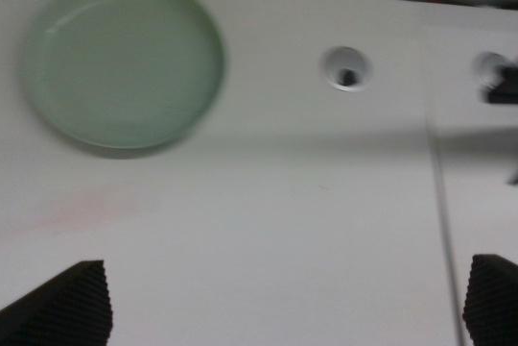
Q1. In the wrist camera image, what side-to-side and up-down translation aligns the tool tip with the mint bowl at (123, 71) (inches)? A rough figure will do. Answer in a sentence.
A1. To center the mint bowl at (123, 71) on the tool axis, the gripper moves 6 in left and 1 in up.

Q2. What is the depth gap between the gripper fingertips and the mint bowl at (123, 71), along the approach direction only (inches)? A rough figure will do. Answer in a sentence.
A2. To be level with the mint bowl at (123, 71), the gripper must still advance 13 in.

